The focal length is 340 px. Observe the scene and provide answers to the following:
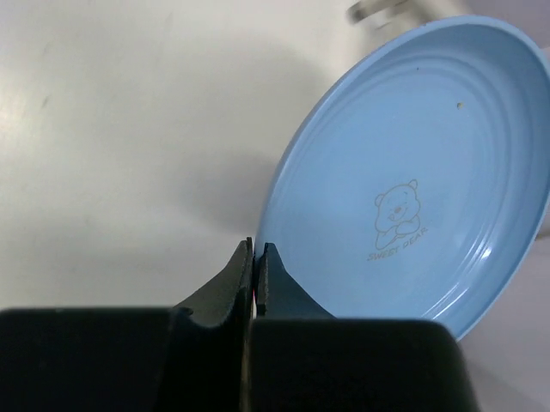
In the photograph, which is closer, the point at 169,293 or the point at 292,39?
the point at 169,293

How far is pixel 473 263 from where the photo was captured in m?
0.223

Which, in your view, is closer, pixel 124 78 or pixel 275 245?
pixel 275 245

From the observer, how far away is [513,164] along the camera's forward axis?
20.0 centimetres

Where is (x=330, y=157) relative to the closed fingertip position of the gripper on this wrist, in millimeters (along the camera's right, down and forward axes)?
(32, -41, 5)

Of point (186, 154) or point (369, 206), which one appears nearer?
point (369, 206)

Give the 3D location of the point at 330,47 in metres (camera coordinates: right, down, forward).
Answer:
(0.076, -0.214, 0.446)

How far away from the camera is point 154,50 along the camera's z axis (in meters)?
0.310

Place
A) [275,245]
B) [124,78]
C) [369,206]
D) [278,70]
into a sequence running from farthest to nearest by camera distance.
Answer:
[278,70] > [124,78] > [369,206] > [275,245]

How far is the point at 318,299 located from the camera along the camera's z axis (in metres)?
0.181

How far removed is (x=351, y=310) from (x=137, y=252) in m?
0.213

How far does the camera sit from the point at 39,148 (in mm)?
263

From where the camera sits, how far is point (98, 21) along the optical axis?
28.0cm

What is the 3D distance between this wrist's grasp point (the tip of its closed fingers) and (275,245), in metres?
0.007

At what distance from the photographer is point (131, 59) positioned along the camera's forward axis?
0.299 metres

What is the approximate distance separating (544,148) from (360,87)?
0.429ft

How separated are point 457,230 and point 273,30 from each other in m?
0.305

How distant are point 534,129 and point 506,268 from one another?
0.299 ft

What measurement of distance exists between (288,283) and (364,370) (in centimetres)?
6.6

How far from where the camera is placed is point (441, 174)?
189mm

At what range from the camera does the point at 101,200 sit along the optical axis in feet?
0.966

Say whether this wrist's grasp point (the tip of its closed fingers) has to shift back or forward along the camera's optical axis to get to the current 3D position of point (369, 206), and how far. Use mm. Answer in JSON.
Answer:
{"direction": "forward", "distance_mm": 29}

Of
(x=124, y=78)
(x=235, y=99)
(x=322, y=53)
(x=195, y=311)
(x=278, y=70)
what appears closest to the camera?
(x=195, y=311)

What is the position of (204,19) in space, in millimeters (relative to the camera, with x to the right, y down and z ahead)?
(-69, -191, 337)

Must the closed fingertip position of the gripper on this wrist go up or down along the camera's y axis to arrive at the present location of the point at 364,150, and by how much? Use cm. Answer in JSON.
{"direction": "up", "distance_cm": 4.5}

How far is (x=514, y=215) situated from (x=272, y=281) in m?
0.194

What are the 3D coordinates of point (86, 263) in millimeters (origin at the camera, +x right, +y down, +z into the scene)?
(-164, 49, 291)
